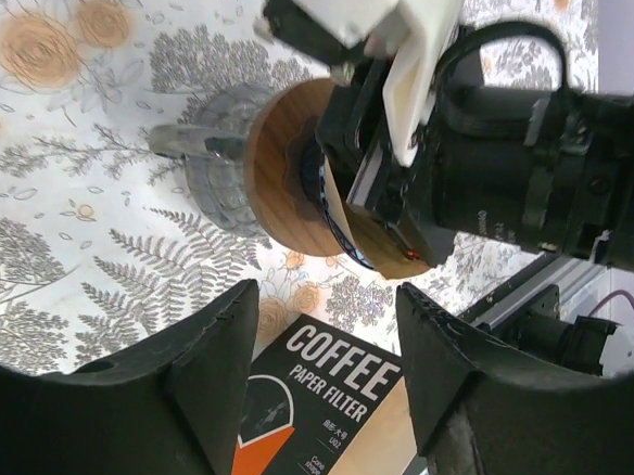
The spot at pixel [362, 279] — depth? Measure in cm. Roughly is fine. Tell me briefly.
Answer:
The camera is 41 cm from the spot at pixel [362, 279].
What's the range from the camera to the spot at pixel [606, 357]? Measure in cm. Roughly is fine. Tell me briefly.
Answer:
It's roughly 47 cm from the lens.
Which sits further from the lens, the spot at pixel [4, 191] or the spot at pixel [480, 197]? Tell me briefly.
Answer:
The more distant is the spot at pixel [4, 191].
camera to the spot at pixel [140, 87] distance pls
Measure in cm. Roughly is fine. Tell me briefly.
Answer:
Roughly 27 cm from the viewpoint.
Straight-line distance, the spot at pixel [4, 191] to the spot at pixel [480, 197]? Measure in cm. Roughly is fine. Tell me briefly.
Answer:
Looks like 25 cm.
